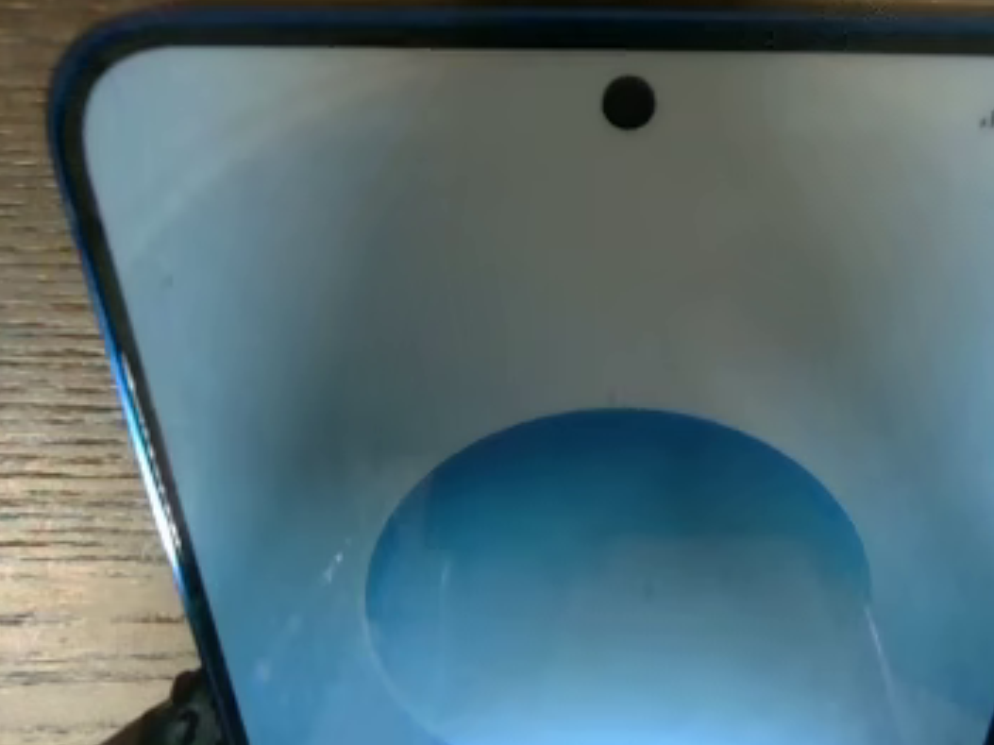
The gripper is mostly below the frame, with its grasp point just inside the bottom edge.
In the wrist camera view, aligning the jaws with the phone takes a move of 0 centimeters to the right and 5 centimeters up.
